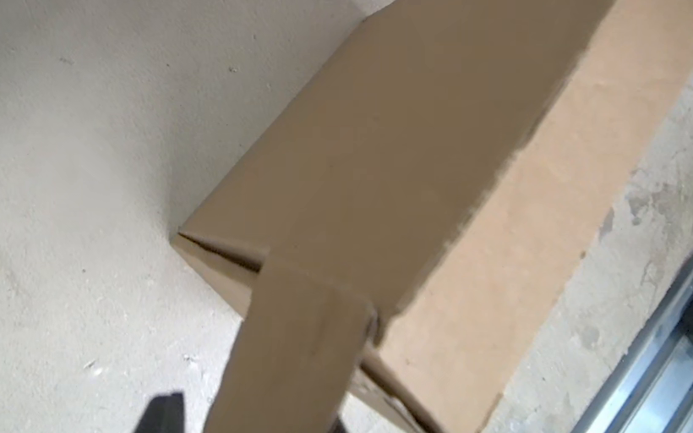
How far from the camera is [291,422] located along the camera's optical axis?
9.2 cm

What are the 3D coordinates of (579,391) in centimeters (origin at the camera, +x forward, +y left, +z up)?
(36.4, -12.4, -8.6)

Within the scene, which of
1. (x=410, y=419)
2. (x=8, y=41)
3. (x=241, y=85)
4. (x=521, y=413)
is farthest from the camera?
(x=521, y=413)

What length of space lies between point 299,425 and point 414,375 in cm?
4.9

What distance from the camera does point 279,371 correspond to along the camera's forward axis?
102 millimetres

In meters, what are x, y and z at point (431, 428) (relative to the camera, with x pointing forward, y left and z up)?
(0.140, -0.017, -0.042)

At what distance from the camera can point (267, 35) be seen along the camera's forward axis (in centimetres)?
27.8

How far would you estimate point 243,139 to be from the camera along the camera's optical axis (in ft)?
0.897

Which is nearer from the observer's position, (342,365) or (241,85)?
(342,365)

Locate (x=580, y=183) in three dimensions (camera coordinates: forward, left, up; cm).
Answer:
(15.6, -5.7, 0.9)

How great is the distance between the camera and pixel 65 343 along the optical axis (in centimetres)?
24.1

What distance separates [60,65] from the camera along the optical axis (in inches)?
9.22

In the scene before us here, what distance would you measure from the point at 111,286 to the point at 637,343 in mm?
305

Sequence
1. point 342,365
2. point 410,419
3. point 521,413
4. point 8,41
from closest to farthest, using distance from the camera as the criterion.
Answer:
point 342,365 → point 410,419 → point 8,41 → point 521,413

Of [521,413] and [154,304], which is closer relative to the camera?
[154,304]

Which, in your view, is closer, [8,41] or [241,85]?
[8,41]

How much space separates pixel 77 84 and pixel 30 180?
45 mm

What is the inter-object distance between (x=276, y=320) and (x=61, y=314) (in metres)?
0.169

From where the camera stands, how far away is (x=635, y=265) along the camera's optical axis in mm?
384

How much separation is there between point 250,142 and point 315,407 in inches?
7.87

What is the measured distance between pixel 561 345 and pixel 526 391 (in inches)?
1.29

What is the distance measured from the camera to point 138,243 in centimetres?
25.3

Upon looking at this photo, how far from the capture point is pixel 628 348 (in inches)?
15.03
